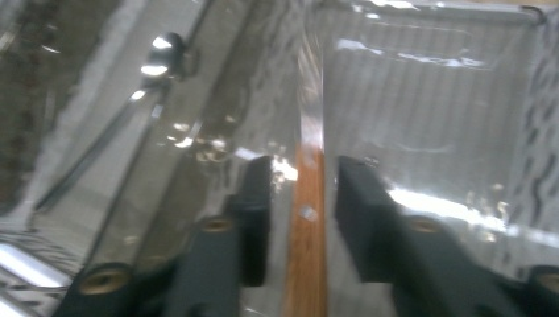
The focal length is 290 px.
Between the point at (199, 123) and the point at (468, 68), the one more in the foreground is the point at (468, 68).
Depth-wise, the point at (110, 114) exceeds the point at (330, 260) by 83 millimeters.
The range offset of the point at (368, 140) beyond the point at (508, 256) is 46 millimeters.
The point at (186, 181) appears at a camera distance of 211 millimeters.
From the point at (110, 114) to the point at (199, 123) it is 93 millimeters.
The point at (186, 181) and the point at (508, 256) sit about 197 millimeters from each other.
